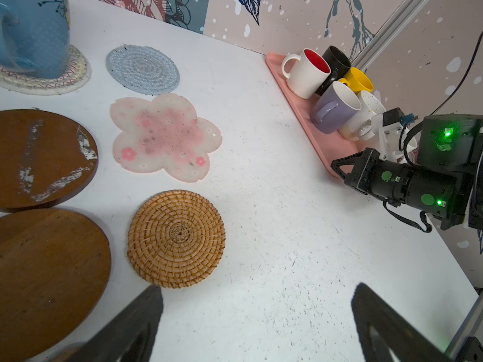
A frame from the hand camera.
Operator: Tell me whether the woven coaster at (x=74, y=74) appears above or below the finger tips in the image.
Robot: above
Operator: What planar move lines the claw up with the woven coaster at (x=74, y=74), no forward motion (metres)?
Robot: 0.239 meters to the left, then 0.079 meters up
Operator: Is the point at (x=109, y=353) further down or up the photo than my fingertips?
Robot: down
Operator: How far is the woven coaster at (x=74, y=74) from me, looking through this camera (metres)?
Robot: about 0.271 meters
